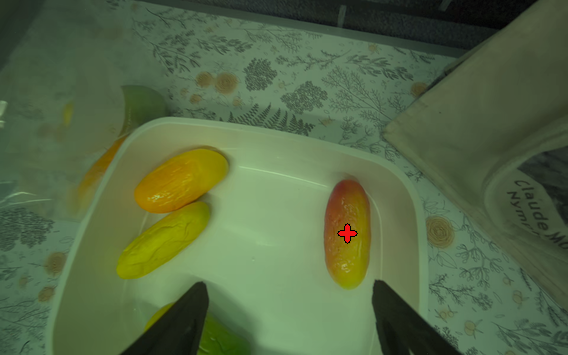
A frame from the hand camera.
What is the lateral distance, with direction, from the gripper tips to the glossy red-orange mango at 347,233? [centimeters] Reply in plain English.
Roughly 6.8cm to the right for the glossy red-orange mango at 347,233.

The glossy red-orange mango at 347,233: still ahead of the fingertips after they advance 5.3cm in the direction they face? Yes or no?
Yes

